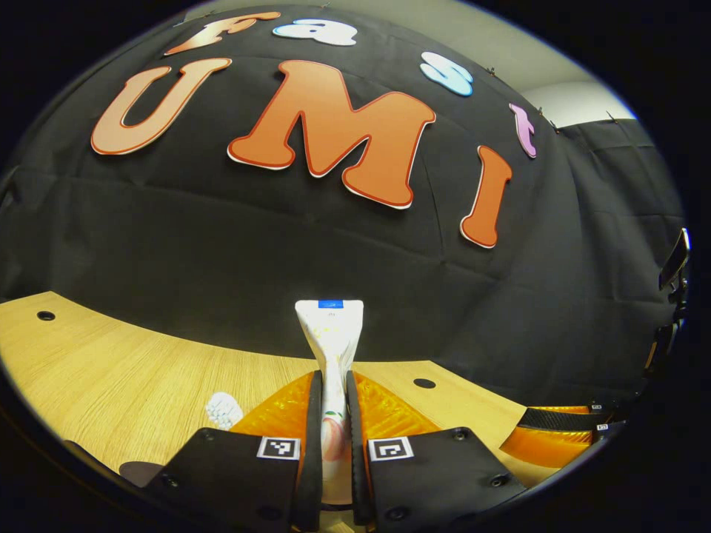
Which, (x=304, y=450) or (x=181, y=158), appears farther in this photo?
(x=181, y=158)

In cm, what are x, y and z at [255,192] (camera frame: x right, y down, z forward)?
(-17.3, -14.9, 37.1)

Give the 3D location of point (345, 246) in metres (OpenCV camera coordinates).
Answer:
(-0.019, -0.045, 0.461)

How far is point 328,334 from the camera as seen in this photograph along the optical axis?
140 millimetres

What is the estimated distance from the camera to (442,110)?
0.459m

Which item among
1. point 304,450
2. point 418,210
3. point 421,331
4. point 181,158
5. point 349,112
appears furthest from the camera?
point 421,331

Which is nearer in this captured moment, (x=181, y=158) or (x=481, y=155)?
(x=181, y=158)

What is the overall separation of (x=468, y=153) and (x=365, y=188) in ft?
1.132

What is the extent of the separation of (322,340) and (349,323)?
0.073 feet

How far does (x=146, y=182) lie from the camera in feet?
0.920

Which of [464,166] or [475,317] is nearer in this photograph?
[464,166]

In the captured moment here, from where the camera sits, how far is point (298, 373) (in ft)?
1.479

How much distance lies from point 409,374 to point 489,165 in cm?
68.5

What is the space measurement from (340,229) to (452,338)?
1.729 ft

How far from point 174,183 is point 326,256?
335 mm

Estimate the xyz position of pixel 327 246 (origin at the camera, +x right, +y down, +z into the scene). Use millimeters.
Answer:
(-53, -44, 448)

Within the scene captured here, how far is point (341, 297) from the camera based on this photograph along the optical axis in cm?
49.1

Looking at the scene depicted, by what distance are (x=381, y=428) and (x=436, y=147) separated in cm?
59.2

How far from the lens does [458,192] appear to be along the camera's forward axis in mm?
529

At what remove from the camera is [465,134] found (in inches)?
19.73

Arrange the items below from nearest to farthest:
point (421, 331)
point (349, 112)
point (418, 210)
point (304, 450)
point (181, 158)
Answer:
point (304, 450), point (181, 158), point (349, 112), point (418, 210), point (421, 331)

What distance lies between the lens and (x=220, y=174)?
0.336 m

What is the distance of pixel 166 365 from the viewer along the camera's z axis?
28.7cm
